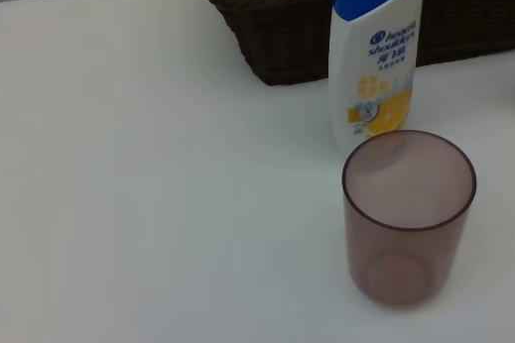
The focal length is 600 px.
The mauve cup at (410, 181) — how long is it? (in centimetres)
Approximately 10.6 centimetres
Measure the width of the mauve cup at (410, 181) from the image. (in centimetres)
Approximately 6.7 centimetres
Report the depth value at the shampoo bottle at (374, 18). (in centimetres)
Approximately 34.3 centimetres
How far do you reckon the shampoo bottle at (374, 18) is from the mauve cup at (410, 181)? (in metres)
Approximately 0.096 metres
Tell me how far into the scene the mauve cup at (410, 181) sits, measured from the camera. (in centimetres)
Approximately 36.1 centimetres
